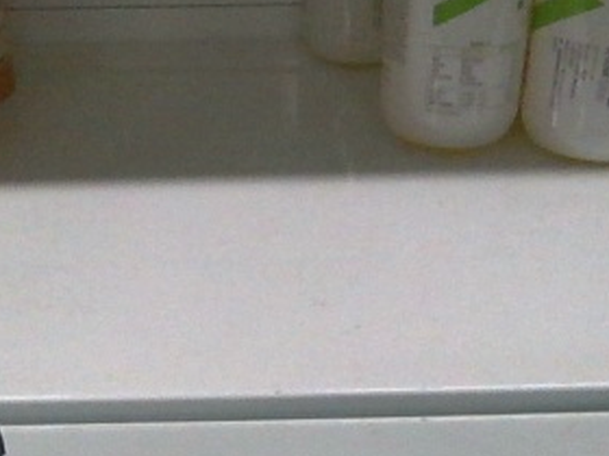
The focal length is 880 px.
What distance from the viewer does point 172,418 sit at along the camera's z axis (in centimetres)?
27.6

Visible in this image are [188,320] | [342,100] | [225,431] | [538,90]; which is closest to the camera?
[225,431]

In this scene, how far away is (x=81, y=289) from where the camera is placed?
324mm

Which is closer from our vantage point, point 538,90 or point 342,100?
point 538,90

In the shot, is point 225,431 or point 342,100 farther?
point 342,100

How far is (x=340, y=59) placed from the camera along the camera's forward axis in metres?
0.52

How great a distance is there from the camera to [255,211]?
0.38m

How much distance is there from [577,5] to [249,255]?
175 mm

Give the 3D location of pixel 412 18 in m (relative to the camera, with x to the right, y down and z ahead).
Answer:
(0.047, -0.093, 0.391)

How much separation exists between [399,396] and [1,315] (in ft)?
0.47

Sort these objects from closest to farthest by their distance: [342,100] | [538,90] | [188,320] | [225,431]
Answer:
[225,431] < [188,320] < [538,90] < [342,100]

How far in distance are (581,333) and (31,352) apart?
0.611 ft

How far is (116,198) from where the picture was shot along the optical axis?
386 mm

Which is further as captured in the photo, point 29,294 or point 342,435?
point 29,294

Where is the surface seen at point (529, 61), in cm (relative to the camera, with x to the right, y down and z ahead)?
(10.3, -7.6, 40.6)

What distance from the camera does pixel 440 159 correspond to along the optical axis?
418 millimetres

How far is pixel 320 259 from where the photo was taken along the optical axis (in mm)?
342

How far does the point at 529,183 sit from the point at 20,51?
0.34 m

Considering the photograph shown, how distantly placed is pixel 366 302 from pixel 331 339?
0.03 metres

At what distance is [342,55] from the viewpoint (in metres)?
0.52

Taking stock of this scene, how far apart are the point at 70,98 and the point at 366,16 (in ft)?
0.57

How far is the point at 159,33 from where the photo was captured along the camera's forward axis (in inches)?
22.30

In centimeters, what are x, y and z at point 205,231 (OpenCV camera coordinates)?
(-4.1, 0.1, 36.1)
